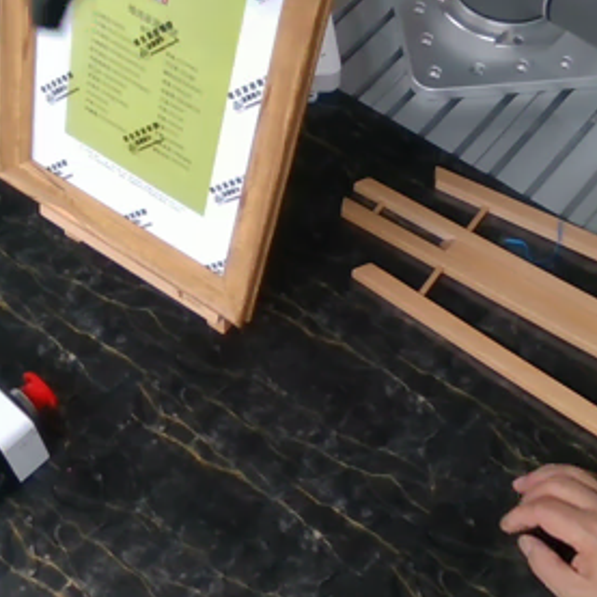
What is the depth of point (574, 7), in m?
0.91
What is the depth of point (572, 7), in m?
0.91
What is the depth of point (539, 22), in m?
1.00
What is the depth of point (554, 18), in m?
0.94
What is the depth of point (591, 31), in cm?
91.8
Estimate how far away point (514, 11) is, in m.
0.98
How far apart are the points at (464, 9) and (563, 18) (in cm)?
11.5
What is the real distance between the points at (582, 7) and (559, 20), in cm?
3.5
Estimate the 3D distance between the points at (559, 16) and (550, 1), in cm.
1.7
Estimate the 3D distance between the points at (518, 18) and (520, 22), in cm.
0.6
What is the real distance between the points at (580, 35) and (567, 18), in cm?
2.3
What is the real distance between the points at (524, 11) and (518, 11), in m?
0.006
